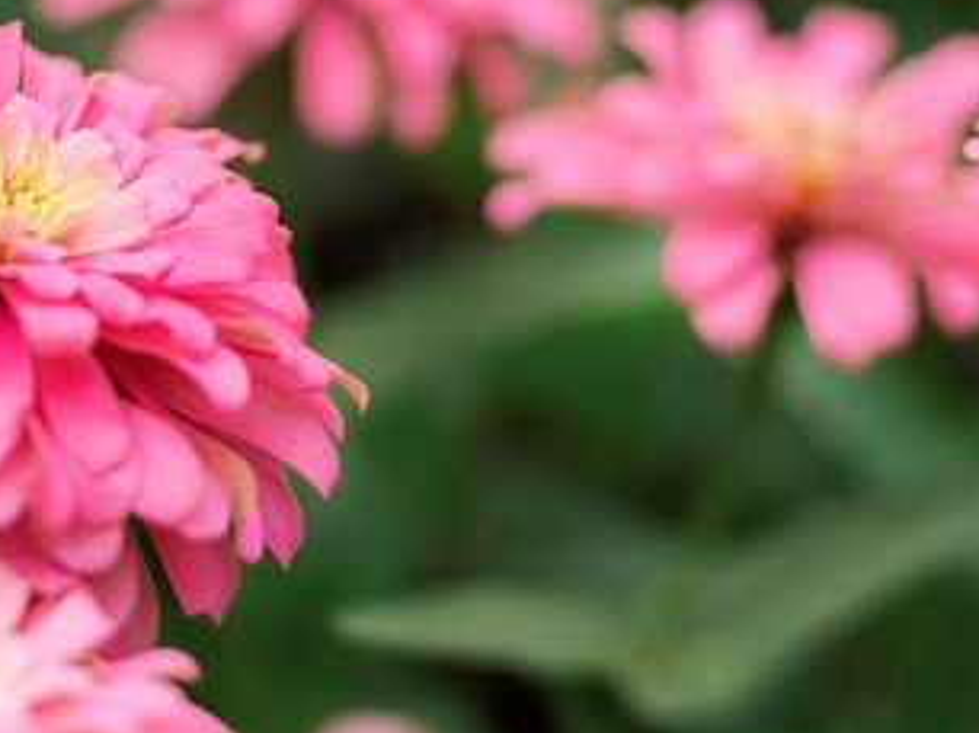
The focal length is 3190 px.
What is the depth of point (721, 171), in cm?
28.4
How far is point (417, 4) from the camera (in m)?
0.343
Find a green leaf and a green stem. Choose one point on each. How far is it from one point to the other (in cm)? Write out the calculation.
Green leaf: pixel (814, 587), depth ≈ 31.8 cm
Green stem: pixel (711, 491), depth ≈ 30.1 cm
Offset in the image plane ≈ 1.7 cm
Depth offset = 31.8 − 30.1 = 1.7 cm
Total distance = √(offset in the image plane² + depth offset²) = √(1.7² + 1.7²) = 2.4 cm
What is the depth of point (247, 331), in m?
0.232
